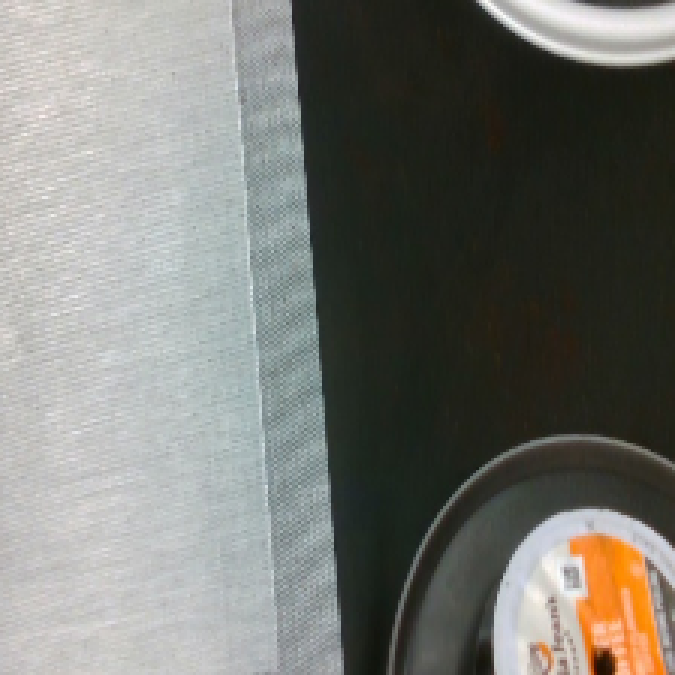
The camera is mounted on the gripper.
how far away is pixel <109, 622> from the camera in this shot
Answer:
490 mm.
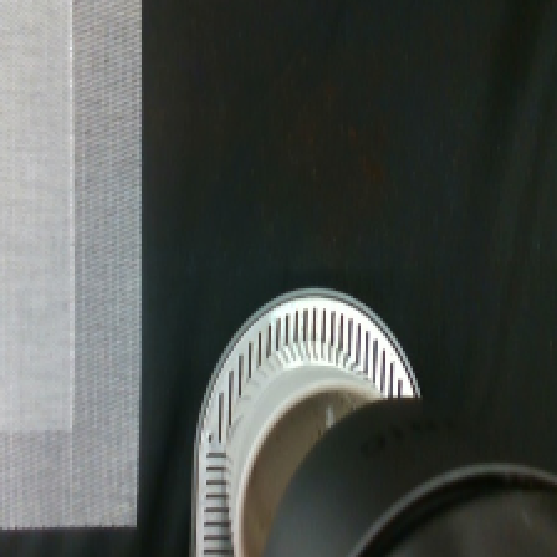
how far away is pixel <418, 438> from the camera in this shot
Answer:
170 mm.
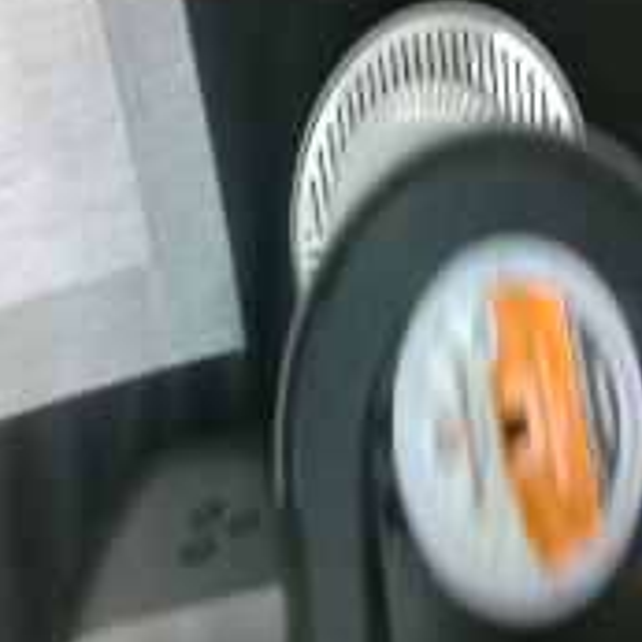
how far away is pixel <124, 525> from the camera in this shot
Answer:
446 mm.
